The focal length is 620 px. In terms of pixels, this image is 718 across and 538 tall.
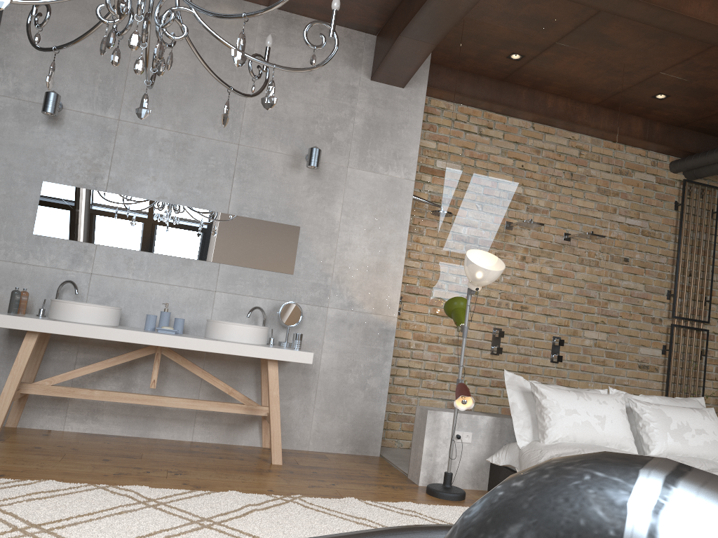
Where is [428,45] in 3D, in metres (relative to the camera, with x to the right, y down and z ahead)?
(0.51, -1.62, 4.50)

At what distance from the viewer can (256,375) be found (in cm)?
467

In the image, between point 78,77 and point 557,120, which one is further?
point 557,120

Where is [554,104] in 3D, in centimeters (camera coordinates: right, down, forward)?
(151, -127, 478)

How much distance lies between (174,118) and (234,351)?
6.01 ft

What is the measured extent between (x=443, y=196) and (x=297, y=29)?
181 cm

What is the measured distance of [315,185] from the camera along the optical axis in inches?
192

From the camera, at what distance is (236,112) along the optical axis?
187 inches

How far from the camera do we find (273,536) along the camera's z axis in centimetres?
272

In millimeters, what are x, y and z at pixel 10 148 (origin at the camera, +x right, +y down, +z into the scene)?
(-2414, -832, 4303)

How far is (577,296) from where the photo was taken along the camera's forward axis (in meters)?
4.73

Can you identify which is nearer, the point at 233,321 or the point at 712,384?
the point at 233,321

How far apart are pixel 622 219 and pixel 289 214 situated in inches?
103

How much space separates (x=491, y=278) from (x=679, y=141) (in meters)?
2.42

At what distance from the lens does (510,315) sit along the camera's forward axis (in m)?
4.57

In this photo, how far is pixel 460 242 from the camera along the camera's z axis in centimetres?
450

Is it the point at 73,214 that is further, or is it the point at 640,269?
the point at 640,269

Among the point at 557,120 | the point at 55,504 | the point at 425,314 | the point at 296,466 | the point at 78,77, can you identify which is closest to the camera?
the point at 55,504

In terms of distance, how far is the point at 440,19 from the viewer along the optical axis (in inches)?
163

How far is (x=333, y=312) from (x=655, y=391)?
2.60m

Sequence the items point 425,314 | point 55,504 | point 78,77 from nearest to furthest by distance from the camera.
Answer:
point 55,504 → point 78,77 → point 425,314

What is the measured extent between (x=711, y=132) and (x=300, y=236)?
352 cm

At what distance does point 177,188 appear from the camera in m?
4.59
